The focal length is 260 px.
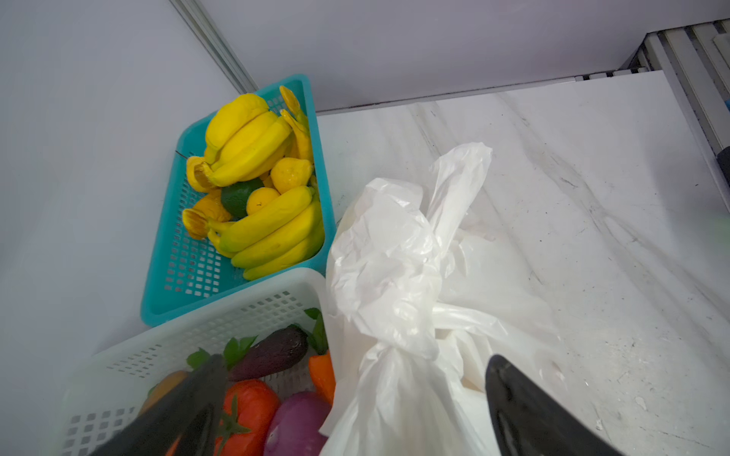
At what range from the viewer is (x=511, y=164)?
0.366m

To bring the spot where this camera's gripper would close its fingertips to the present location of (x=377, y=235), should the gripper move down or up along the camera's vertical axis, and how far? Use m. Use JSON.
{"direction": "up", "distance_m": 0.045}

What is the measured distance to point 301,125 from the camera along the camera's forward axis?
40.4 centimetres

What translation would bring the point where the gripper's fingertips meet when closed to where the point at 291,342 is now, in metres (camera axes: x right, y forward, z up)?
(-0.075, 0.200, -0.075)

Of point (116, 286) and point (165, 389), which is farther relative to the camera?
point (116, 286)

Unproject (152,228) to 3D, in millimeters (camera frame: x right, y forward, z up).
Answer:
(-343, 429, -6)

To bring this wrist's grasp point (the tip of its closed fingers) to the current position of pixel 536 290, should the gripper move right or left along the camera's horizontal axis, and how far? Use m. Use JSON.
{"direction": "right", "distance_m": 0.202}

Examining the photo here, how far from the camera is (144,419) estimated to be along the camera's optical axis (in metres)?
0.065

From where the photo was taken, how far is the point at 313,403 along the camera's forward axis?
24.2 cm

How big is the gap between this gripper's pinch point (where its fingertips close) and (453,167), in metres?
0.155

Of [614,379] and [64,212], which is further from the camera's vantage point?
[64,212]

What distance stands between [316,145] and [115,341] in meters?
0.406

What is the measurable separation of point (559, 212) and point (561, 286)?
0.090 meters

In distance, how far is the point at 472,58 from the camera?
462 millimetres

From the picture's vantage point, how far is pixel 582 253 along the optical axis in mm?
291

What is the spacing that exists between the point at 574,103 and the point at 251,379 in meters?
0.563

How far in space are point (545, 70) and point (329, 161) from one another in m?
0.416

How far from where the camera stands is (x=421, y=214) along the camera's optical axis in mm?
165

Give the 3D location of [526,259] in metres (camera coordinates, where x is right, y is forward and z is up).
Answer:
(0.202, 0.306, -0.039)

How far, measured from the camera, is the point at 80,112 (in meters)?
0.343

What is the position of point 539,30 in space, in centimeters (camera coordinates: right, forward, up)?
(28.9, 40.6, 28.9)

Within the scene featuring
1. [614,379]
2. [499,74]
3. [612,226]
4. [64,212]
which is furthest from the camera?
[499,74]

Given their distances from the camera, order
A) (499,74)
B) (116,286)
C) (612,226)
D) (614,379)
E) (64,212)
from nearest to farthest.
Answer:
(614,379) → (612,226) → (64,212) → (116,286) → (499,74)

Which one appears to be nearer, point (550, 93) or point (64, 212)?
point (64, 212)

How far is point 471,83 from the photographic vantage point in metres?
0.500

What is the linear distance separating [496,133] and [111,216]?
0.590m
